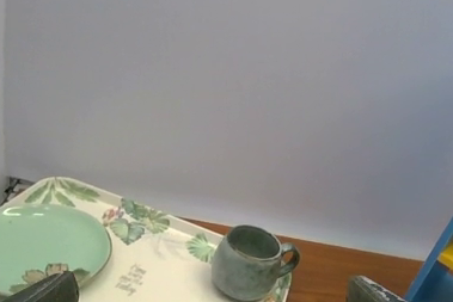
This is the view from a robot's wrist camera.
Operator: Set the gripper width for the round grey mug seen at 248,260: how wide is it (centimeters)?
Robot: About 9 cm.
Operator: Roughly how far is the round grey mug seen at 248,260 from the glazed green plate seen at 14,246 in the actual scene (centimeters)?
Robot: About 32 cm.
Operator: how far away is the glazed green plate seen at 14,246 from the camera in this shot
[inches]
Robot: About 25 in.
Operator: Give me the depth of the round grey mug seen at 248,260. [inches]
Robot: About 24 in.
